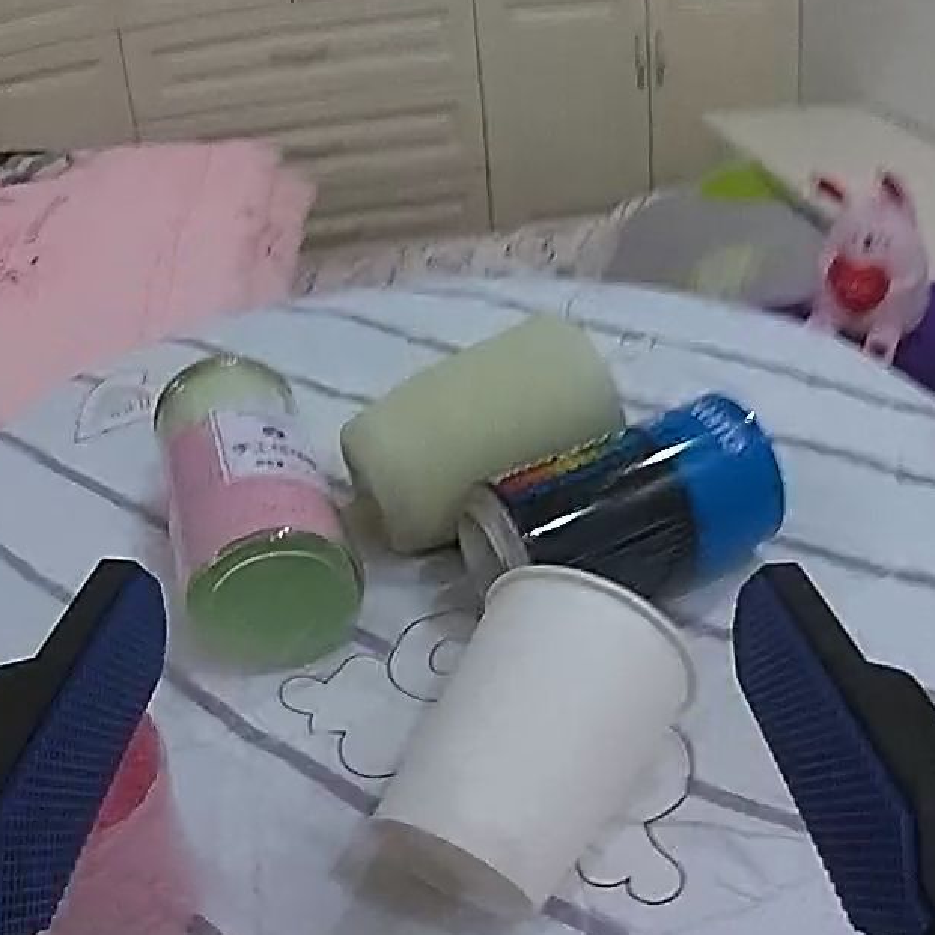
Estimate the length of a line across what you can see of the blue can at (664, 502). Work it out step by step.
Real span ≈ 11.7 cm
Opposite edges: (476, 577), (776, 459)
Span in the image = sqrt((776 - 476)^2 + (577 - 459)^2) = 322 px
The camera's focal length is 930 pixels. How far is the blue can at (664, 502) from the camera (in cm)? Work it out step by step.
Distance = focal length * real span / span in the image = 930 * 11.7 / 322 = 33.8 cm
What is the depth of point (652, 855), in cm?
23.8
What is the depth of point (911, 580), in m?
0.323
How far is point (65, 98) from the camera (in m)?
1.926
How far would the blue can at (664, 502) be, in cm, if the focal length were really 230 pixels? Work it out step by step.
Distance = focal length * real span / span in the image = 230 * 11.7 / 322 = 8.4 cm
